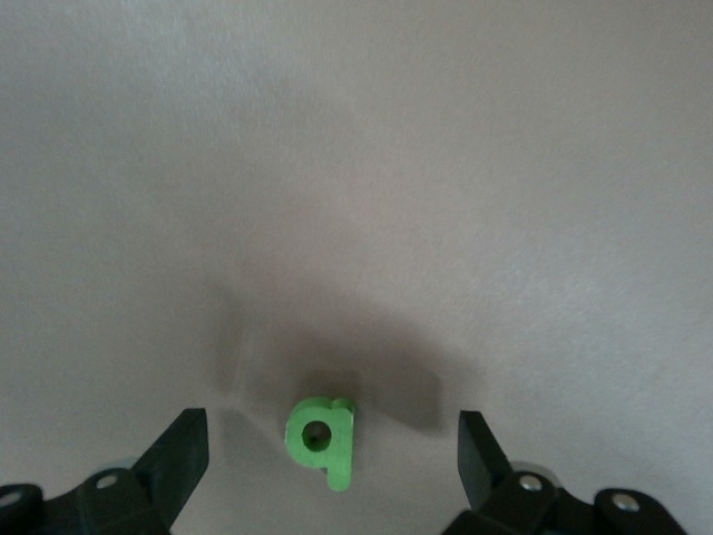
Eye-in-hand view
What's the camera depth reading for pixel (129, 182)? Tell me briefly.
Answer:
The distance from the camera to pixel (129, 182) is 14.4 cm.
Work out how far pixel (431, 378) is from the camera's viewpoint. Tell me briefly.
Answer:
The picture puts pixel (431, 378) at a depth of 15.4 cm.
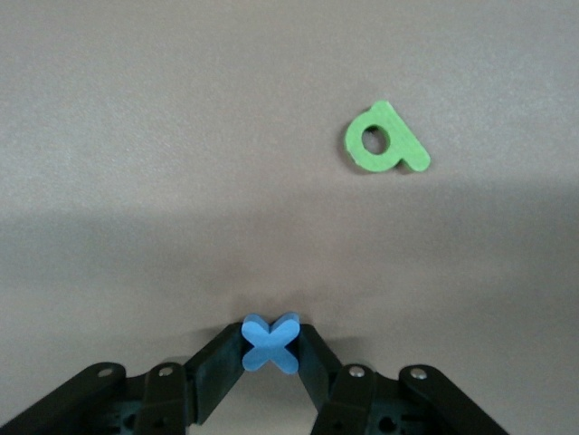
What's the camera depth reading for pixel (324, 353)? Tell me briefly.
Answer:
The distance from the camera to pixel (324, 353) is 12.4 cm.
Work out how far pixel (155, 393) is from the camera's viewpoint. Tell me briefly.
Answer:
The picture puts pixel (155, 393) at a depth of 9.8 cm.
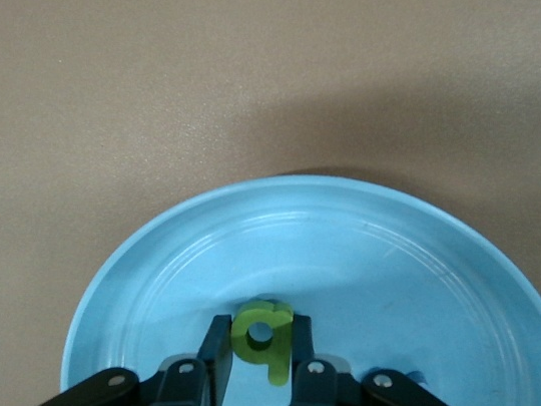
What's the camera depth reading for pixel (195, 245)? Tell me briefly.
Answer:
The distance from the camera to pixel (195, 245) is 16.0 cm.
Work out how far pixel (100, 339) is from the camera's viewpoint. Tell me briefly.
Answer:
The picture puts pixel (100, 339) at a depth of 16.5 cm.
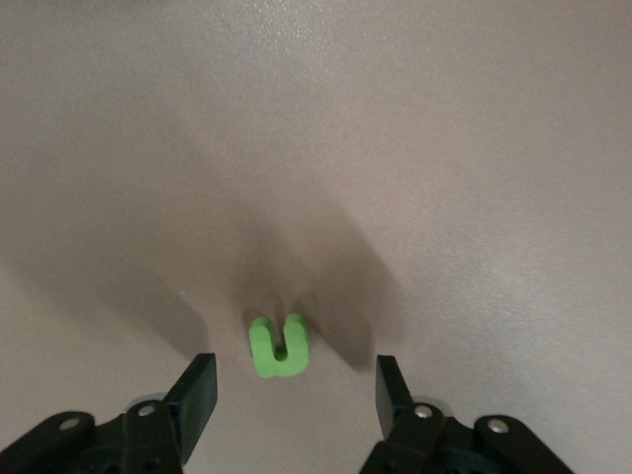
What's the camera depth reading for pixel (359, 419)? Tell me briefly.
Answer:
The distance from the camera to pixel (359, 419) is 16.8 cm.
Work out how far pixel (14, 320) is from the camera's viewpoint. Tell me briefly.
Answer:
The picture puts pixel (14, 320) at a depth of 16.5 cm.
